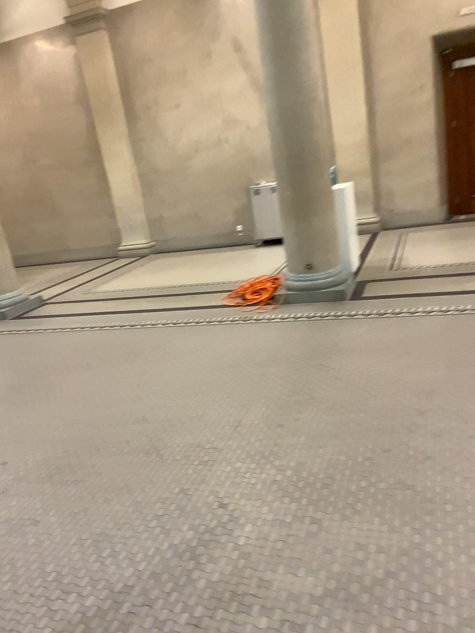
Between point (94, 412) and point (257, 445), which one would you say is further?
point (94, 412)

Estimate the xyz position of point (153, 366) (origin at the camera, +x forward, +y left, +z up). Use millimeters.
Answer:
(4219, 665, -453)

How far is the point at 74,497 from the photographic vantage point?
259 cm

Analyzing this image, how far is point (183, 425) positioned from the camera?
318 cm

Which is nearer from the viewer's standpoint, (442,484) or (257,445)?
(442,484)

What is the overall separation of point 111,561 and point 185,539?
1.00 ft

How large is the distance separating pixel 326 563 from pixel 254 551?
0.29 metres

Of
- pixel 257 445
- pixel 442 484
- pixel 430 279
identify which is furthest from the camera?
pixel 430 279

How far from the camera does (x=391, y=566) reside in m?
1.88

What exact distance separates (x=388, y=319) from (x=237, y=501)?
2.51 m

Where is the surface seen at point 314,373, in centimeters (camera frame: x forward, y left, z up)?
(359, -53, -44)

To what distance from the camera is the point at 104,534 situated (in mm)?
2287

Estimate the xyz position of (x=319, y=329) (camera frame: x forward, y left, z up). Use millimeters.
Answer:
(4418, -695, -162)

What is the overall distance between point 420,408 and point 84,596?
1.93m

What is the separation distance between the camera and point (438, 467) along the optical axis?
238 cm

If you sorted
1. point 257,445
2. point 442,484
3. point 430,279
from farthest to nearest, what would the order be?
point 430,279, point 257,445, point 442,484

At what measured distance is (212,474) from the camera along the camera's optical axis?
261 centimetres

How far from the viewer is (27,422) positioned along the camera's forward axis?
3.53m

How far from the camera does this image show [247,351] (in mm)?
4211

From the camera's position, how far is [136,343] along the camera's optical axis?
4824 mm

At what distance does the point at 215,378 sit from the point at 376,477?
65.0 inches

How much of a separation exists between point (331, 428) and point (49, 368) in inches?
105
